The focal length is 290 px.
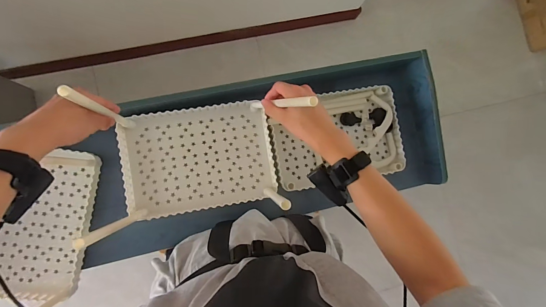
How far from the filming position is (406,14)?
1685mm

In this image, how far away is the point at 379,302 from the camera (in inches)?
12.66

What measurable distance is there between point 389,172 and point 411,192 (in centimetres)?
102.2

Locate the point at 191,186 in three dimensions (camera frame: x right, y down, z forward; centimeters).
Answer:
(-16.6, 6.7, 59.1)

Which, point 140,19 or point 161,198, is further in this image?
point 140,19

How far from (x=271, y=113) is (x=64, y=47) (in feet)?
4.43

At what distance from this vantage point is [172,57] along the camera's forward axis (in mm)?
1546

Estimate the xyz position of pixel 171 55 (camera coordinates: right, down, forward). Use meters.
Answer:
(-0.539, -0.521, 1.547)

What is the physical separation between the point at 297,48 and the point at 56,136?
1.43 m

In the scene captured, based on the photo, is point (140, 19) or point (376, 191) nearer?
point (376, 191)

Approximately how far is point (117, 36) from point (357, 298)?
1579mm

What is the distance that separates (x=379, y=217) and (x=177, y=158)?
0.40m

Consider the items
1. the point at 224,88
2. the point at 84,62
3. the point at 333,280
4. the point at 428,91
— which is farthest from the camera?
the point at 84,62

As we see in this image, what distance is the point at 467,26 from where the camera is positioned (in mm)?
1692

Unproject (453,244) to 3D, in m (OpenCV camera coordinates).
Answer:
(0.929, 0.471, 1.497)

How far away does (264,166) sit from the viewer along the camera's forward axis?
0.61m

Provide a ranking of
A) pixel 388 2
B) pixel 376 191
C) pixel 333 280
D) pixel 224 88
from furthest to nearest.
pixel 388 2
pixel 224 88
pixel 376 191
pixel 333 280

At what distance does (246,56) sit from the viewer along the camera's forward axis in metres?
1.53

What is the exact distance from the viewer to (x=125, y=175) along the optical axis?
57.0cm

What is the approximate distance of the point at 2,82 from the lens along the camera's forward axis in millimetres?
1219

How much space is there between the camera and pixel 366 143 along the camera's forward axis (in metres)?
0.67

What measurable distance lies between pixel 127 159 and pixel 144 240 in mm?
172

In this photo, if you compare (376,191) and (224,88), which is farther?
(224,88)
